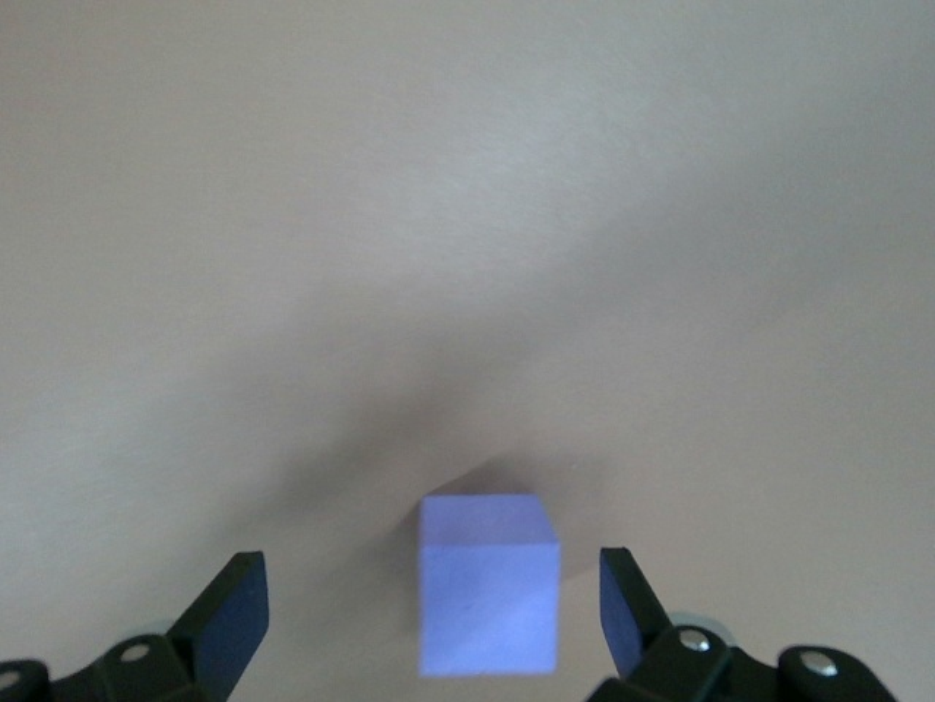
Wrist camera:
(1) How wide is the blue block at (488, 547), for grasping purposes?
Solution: 61 millimeters
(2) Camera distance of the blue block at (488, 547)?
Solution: 246 millimeters
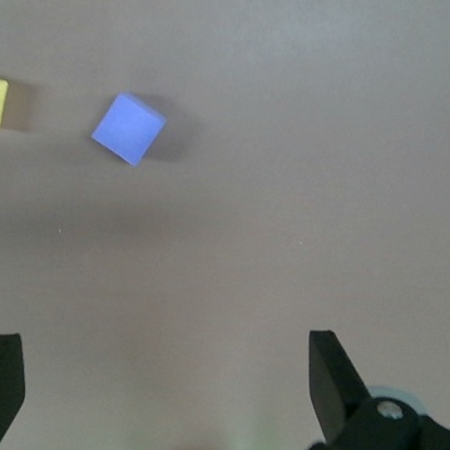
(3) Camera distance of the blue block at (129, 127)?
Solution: 545 millimeters
